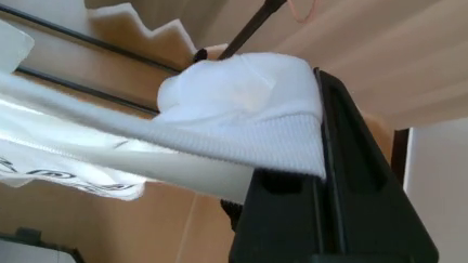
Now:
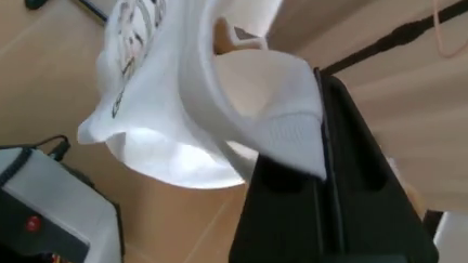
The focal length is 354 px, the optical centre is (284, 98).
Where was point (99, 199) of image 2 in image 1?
[50, 254]
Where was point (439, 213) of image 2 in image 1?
[405, 131]
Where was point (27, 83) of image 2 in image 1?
out of view
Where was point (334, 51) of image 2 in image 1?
[247, 13]
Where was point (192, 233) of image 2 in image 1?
[172, 238]
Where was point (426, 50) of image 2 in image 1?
out of view
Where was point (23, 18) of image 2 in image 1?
out of view
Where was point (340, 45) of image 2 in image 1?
[250, 6]
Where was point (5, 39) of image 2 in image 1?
out of view
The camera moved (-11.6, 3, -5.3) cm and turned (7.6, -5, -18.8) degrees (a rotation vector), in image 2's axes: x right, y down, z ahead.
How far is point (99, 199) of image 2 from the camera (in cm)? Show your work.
In image 1: (50, 254)
Lens distortion: small
Without the rotation = (50, 254) rotated by (-7.6, 5, 18.8) degrees = (37, 221)
Parallax in x = 37 - 99 = -62 px
Pixels from centre = 37 - 284 = -247 px
Depth = (focal length * move right - pixels from centre * move ahead) / parallax = (354 * (-11.6) - (-247) * (-5.3)) / (-62) = (-4106.4 - 1309.1) / (-62) = -5415.5 / (-62) = 87.3 cm
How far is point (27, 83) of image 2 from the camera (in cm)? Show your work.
In image 1: out of view, so can't triangulate
Estimated depth ≈ 105.5 cm
